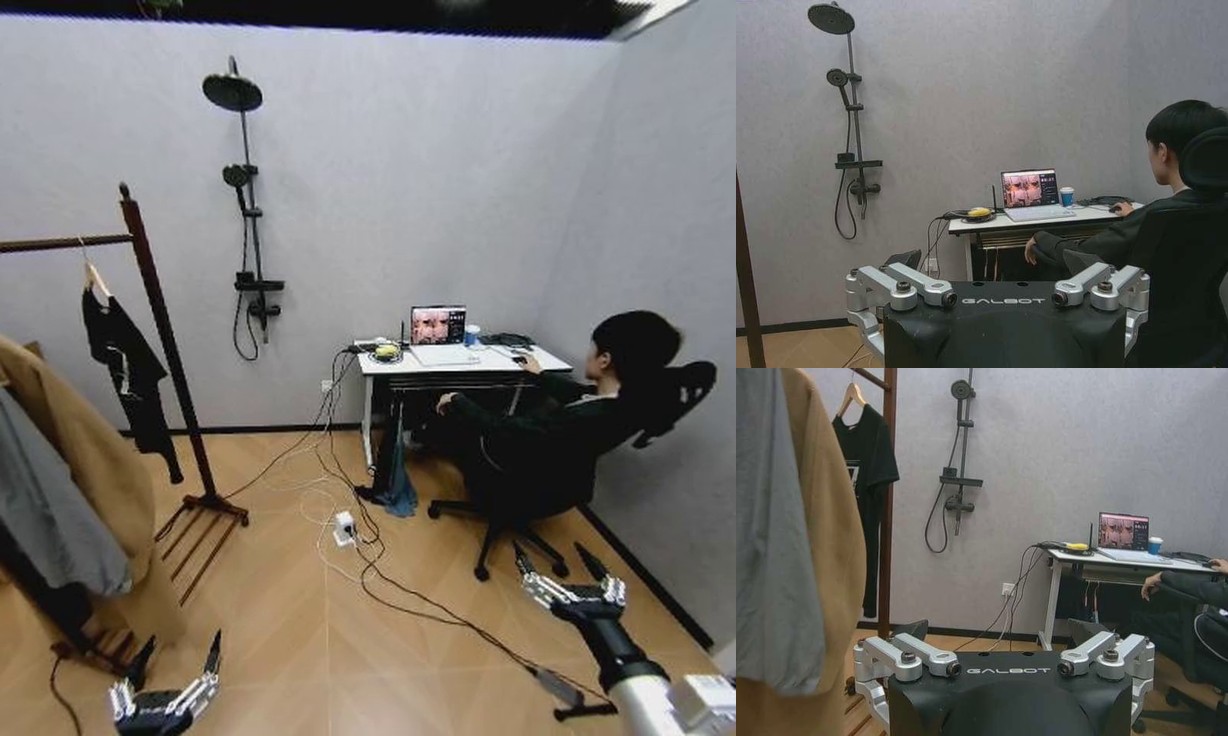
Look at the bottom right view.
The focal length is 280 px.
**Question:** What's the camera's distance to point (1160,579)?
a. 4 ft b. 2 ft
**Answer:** a

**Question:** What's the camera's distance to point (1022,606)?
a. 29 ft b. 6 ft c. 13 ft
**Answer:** b

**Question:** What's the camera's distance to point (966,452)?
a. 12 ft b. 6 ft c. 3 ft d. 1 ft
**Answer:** b

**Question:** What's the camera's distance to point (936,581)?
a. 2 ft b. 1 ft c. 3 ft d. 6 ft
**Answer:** d

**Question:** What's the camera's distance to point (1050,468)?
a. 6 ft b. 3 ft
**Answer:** a

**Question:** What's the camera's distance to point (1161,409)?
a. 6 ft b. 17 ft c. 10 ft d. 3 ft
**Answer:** a

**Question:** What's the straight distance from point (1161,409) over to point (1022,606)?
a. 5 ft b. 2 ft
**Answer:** a

